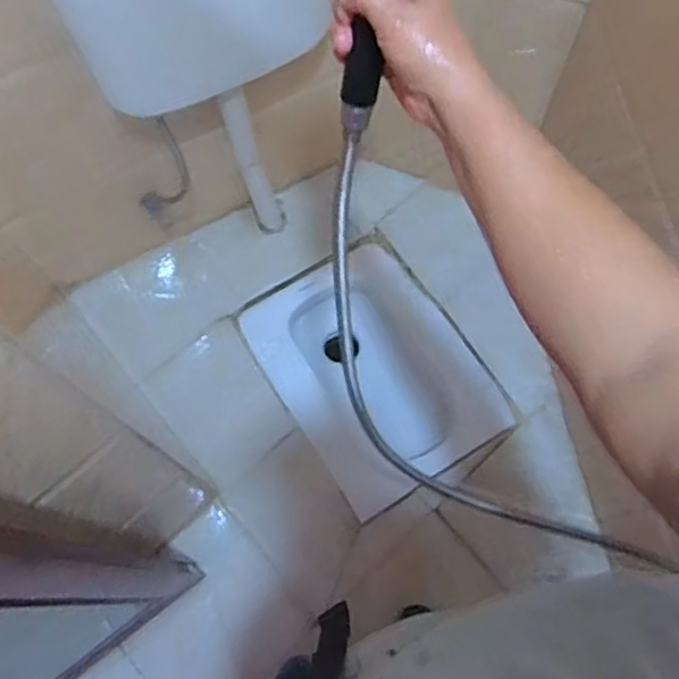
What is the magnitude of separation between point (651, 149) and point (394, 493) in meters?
0.750

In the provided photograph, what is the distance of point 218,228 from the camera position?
155.1 cm

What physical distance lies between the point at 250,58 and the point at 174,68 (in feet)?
0.362

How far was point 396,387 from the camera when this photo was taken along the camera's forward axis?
4.703 feet

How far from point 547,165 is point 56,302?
4.371ft

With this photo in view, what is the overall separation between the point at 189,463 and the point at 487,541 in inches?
23.54

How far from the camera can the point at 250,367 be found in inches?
57.55

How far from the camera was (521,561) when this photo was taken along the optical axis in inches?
49.53

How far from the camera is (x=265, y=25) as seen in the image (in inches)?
36.27

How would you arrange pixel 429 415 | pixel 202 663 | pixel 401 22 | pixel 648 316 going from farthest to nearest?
pixel 429 415
pixel 202 663
pixel 401 22
pixel 648 316

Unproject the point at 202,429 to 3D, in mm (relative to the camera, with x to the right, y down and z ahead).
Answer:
(-282, 186, 1430)

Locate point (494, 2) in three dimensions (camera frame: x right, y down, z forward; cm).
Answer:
(24.1, -52.4, 108.1)

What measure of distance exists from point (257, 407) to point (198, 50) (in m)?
0.715

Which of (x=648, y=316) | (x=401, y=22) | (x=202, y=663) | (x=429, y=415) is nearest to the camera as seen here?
(x=648, y=316)

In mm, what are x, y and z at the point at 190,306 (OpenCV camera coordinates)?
(-325, -73, 1510)

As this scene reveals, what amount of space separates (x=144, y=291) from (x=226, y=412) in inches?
13.15

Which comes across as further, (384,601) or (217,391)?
(217,391)

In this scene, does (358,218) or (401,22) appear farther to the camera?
(358,218)

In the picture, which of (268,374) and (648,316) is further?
(268,374)

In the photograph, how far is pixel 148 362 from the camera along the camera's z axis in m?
1.474

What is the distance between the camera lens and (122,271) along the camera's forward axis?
5.133ft

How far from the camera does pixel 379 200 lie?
157.6 centimetres

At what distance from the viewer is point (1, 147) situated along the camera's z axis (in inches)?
43.51
